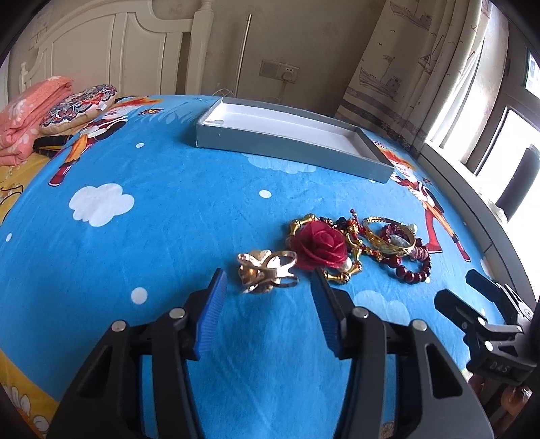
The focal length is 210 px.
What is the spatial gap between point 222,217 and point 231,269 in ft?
0.170

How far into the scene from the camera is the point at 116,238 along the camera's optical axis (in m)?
0.139

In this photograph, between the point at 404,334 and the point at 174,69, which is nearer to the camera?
the point at 404,334

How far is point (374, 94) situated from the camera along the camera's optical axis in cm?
58.7

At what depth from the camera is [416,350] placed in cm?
4.8

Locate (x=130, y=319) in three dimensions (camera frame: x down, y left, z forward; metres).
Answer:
(0.063, 0.090, 0.102)

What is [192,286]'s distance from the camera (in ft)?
0.429

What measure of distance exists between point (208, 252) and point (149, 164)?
14.3 centimetres

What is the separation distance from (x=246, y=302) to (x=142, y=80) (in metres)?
1.106

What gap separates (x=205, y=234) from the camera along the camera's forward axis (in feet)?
0.534

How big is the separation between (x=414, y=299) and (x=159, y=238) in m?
0.238

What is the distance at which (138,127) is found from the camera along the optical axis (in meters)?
0.271

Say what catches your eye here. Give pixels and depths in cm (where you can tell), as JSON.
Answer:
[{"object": "dark red bead bracelet", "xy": [413, 270]}, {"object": "gold bangle", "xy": [388, 236]}, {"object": "gold flower ring", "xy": [266, 270]}, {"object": "grey tray", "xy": [290, 143], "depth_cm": 24.6}, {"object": "red rose brooch", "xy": [320, 243], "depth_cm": 14.5}, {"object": "patterned cushion", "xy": [79, 106]}]

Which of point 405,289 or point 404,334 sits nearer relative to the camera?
point 404,334

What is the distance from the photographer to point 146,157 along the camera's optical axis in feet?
0.719

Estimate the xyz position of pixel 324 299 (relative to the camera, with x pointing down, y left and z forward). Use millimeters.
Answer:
(36, -26, 91)

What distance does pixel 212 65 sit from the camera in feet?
2.433

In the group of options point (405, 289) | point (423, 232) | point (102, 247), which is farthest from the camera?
point (423, 232)
